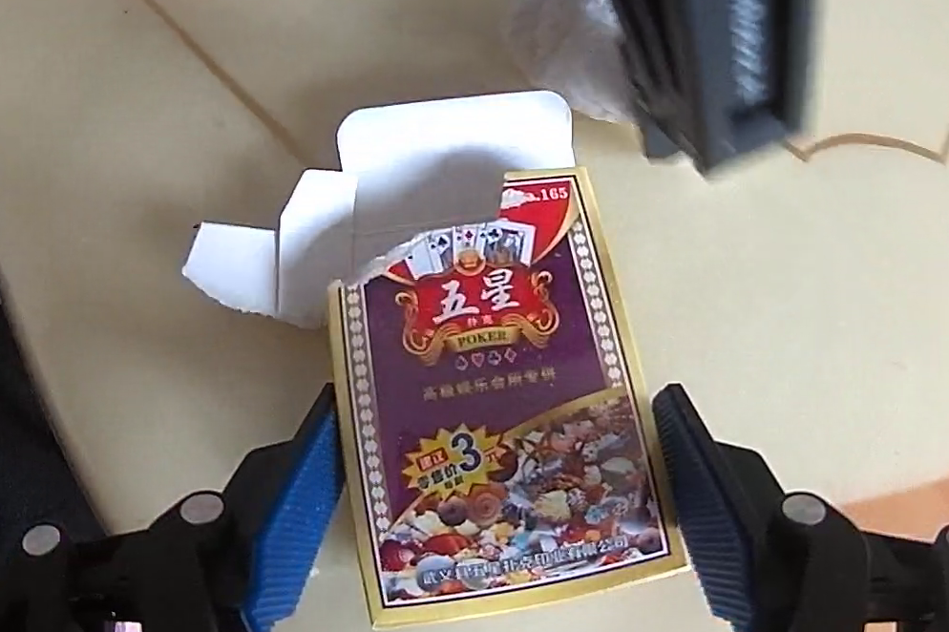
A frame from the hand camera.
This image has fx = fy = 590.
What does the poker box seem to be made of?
It seems to be made of thin printed cardboard.
gripper aperture needed for the empty purple poker card box near [499, 395]?
0.054 meters.
please estimate depth for the empty purple poker card box near [499, 395]
0.103 meters.
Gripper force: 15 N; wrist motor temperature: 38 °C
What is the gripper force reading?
15 N
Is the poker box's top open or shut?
Open, with flaps out
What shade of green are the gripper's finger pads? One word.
Blue
